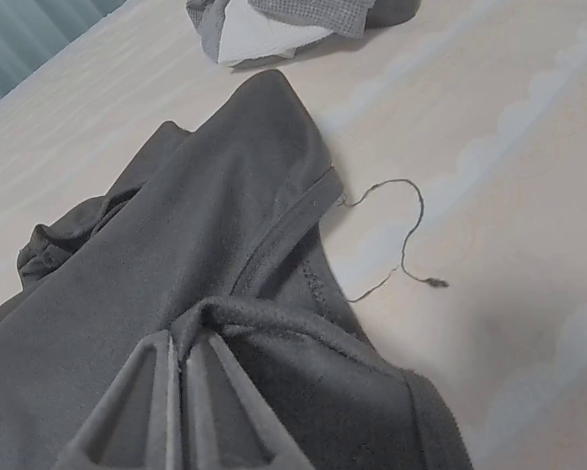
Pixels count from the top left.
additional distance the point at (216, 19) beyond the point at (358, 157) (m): 0.095
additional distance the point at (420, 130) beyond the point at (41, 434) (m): 0.048
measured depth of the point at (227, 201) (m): 0.151
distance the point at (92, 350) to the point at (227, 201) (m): 0.092
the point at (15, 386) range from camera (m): 0.137
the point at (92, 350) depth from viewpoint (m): 0.138
